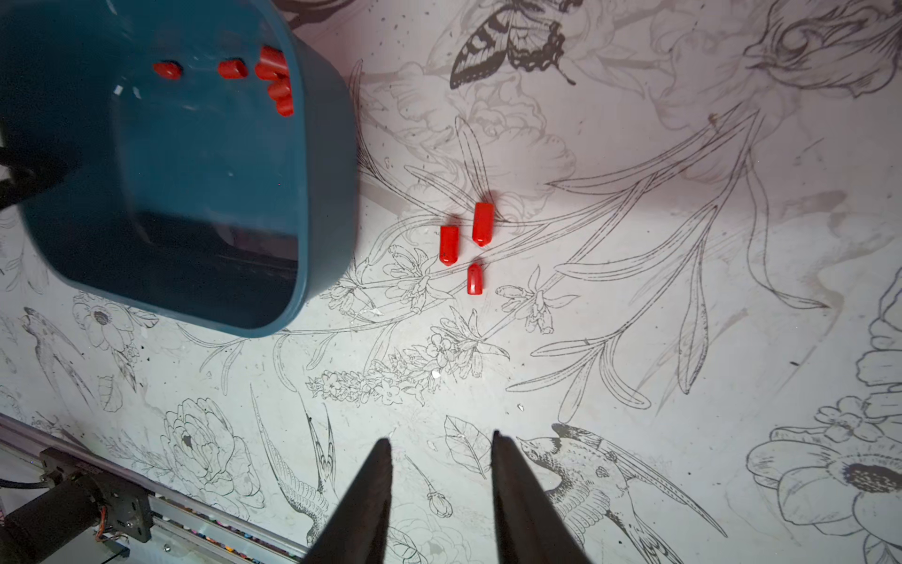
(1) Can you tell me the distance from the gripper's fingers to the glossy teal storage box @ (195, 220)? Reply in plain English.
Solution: My estimate: 278 millimeters.
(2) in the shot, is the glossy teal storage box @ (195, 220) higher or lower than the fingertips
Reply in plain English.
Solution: The glossy teal storage box @ (195, 220) is higher in the shot.
